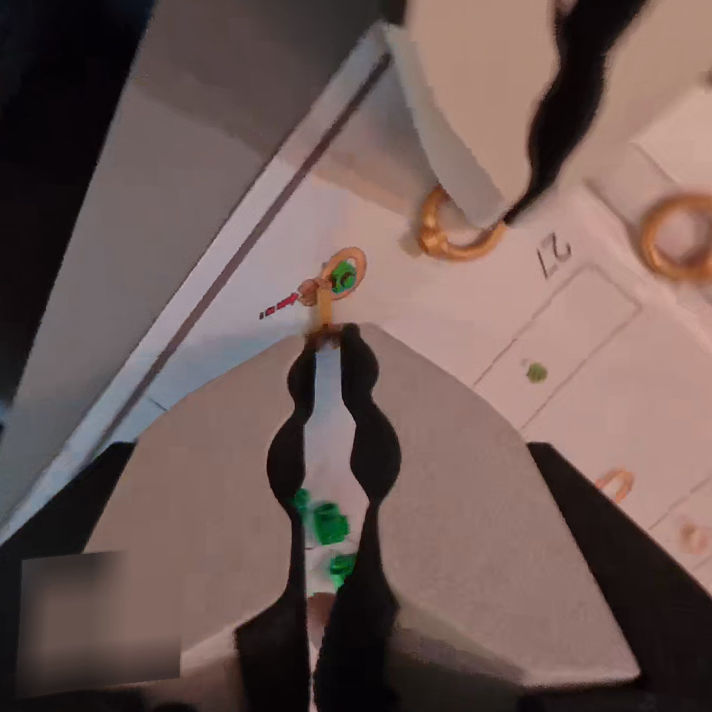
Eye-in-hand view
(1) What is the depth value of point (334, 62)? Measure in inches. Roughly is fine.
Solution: Close to 5 inches.
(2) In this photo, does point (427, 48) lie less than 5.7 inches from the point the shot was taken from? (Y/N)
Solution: Y
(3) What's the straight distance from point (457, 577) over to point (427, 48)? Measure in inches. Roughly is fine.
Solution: It comes to 3 inches.
